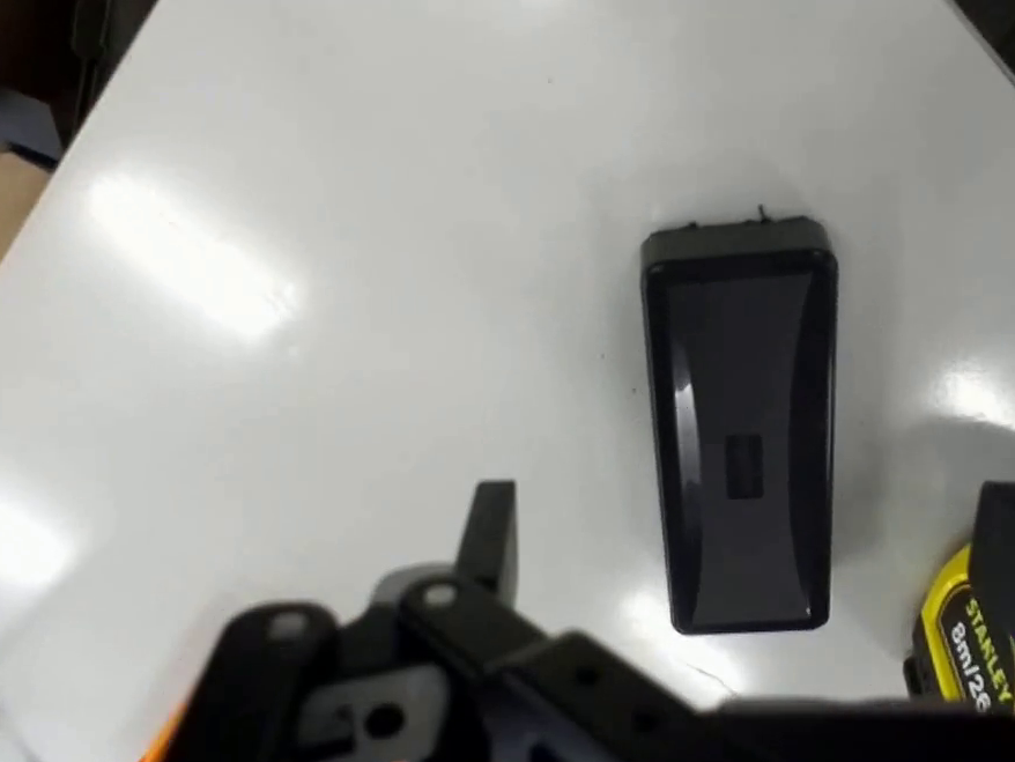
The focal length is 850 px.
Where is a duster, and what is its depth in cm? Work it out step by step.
Pixel: (743, 429)
Edge pixels: (655, 431), (833, 423)
Apparent size = sqrt((833 - 655)^2 + (431 - 423)^2) = 178 px
Physical size ≈ 4.7 cm
Distance from the camera = focal length * physical size / apparent size = 850 * 4.7 / 178 = 22.4 cm
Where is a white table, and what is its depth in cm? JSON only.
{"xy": [356, 290], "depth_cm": 24.7}
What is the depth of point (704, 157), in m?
0.22
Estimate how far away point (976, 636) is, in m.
0.25
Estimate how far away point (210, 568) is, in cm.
30.6
